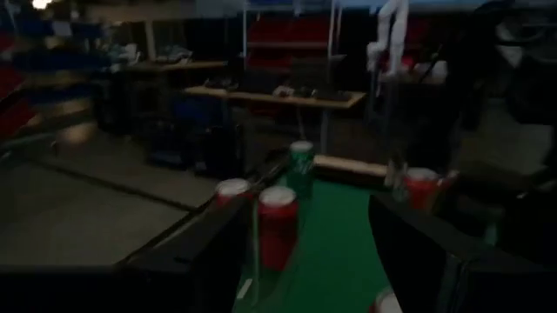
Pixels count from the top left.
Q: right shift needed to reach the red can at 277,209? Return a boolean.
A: False
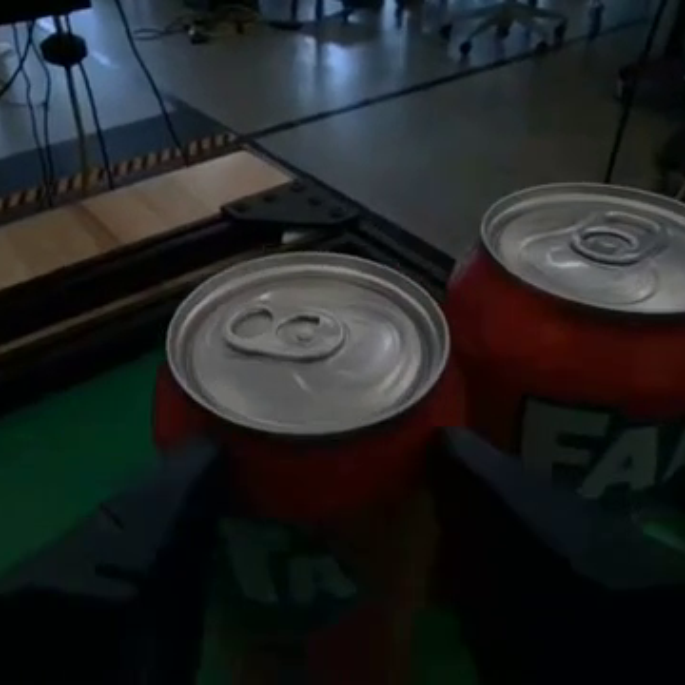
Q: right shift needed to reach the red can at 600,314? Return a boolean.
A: True
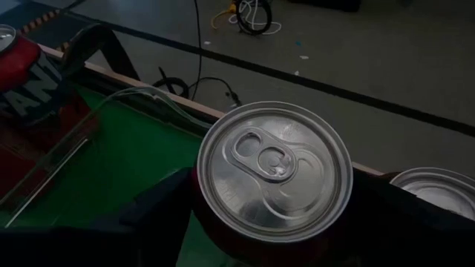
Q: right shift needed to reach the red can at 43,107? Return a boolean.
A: False
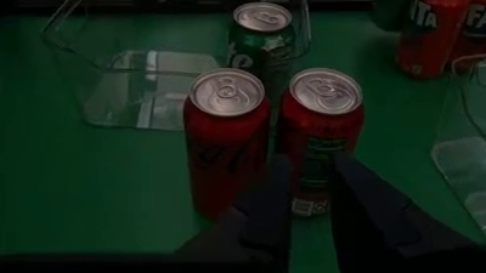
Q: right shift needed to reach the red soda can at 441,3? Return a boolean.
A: True
